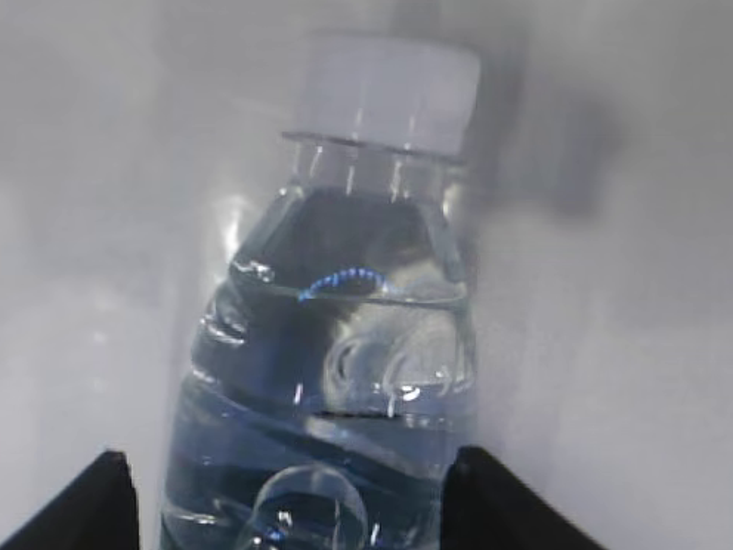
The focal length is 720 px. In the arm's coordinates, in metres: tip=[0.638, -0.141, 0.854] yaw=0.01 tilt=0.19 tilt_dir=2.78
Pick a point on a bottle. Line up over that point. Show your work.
Bottle: at (325, 391)
Going straight down, the gripper lands at: (283, 468)
Offset right in the image ≈ 0.006 m
Offset up in the image ≈ 0.011 m
Image right, in the arm's axes = (cos(yaw), sin(yaw)) = (cos(0.01), sin(0.01)) = (1.000, 0.010)
Image up, in the arm's axes = (-sin(yaw), cos(yaw)) = (-0.010, 1.000)
Move = offset right × image right + offset up × image up = 0.006 × (1.000, 0.010) + 0.011 × (-0.010, 1.000) = (0.006, 0.011) m
Target = tip + move = (0.638, -0.141) + (0.006, 0.011) = (0.644, -0.130) m
Distance to move = √(0.006² + 0.011²) = 0.013 m
Lined up already (within 0.02 m)? 0.013 < 0.02, so yes
